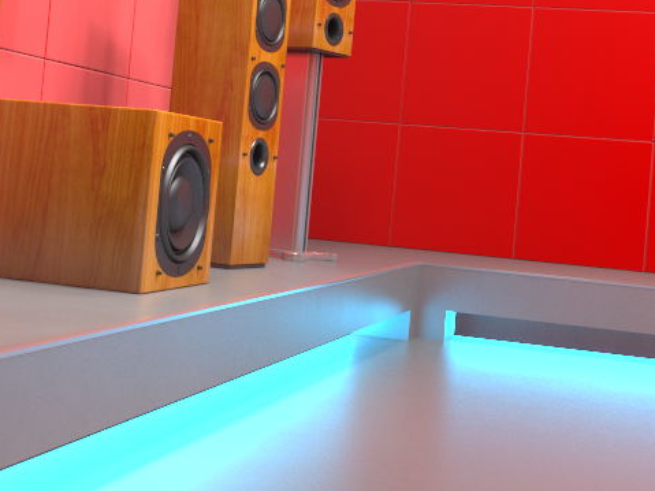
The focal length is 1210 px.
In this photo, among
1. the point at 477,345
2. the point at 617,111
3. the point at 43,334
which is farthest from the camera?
the point at 617,111

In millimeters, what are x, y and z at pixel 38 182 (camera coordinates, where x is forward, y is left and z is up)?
(2421, 576, 126)

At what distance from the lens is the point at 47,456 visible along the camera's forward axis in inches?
82.0

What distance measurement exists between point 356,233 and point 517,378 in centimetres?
167

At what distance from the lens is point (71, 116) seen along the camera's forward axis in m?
2.40

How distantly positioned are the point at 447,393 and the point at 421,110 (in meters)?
2.04

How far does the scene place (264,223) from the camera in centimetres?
327

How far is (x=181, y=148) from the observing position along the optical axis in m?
2.48

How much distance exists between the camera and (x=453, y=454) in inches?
92.9

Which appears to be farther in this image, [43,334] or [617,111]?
[617,111]

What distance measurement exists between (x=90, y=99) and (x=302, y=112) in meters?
0.68

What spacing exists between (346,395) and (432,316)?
123 centimetres

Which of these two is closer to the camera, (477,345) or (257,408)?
(257,408)

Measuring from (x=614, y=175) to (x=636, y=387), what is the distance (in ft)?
4.76

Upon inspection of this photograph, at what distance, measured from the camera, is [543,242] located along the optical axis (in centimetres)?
476

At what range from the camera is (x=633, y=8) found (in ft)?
15.2

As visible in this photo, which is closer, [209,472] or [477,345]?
[209,472]

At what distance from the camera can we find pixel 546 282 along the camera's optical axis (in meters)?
3.97

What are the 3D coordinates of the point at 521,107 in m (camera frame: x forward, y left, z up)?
(4.76, -0.77, 0.55)

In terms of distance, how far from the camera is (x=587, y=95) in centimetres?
469

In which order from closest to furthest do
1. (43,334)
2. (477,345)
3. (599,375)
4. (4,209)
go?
(43,334), (4,209), (599,375), (477,345)

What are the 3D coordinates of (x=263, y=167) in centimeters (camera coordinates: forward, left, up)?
(323, 17, 21)

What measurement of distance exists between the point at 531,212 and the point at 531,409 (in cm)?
194
